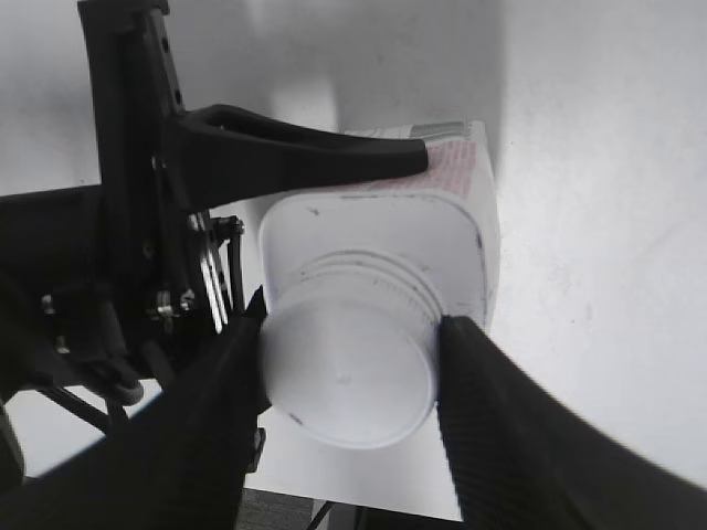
the depth at the cap at (x=344, y=377)? Answer in cm.

11.5

the depth at pixel (x=156, y=101)? Answer in cm.

15.8

the depth at pixel (x=460, y=372)? Answer in cm.

10.0

the depth at pixel (x=433, y=247)? Answer in cm.

12.9

the depth at pixel (x=48, y=108)? Answer in cm.

25.3

the depth at pixel (x=2, y=247)? Answer in cm.

14.9

Could you tell me how far apart pixel (x=460, y=372) and the cap at (x=344, y=377) really are? Answer in cm.

2.7

